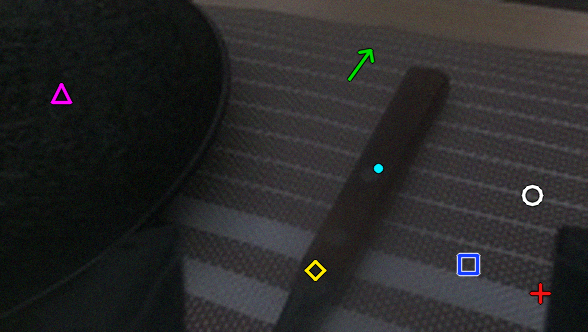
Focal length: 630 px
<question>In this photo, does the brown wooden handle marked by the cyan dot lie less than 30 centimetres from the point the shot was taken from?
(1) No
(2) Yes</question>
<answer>2</answer>
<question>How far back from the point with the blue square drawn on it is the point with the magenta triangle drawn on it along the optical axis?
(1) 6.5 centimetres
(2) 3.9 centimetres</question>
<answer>1</answer>
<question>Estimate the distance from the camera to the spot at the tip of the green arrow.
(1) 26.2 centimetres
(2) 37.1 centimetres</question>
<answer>1</answer>
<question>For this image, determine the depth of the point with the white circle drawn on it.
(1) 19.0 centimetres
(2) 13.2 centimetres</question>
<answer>1</answer>
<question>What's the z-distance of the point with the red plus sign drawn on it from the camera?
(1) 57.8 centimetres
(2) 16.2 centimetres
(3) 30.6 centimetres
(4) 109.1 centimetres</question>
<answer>2</answer>
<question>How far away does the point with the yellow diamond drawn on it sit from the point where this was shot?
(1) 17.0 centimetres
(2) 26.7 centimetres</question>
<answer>1</answer>
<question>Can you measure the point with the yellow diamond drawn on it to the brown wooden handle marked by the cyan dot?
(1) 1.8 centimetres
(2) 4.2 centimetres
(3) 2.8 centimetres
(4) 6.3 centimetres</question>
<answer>2</answer>
